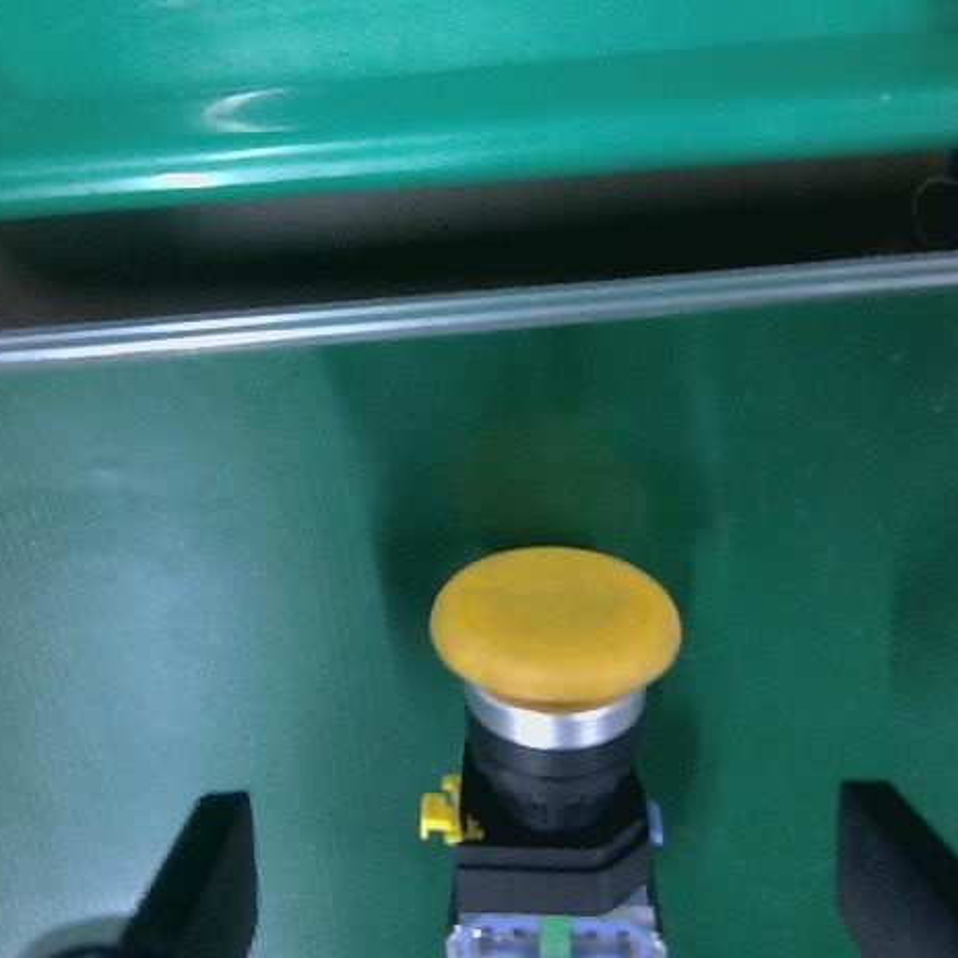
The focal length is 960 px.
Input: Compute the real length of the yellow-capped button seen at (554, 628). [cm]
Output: roughly 4.1 cm
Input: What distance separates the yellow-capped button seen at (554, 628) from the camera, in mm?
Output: roughly 152 mm
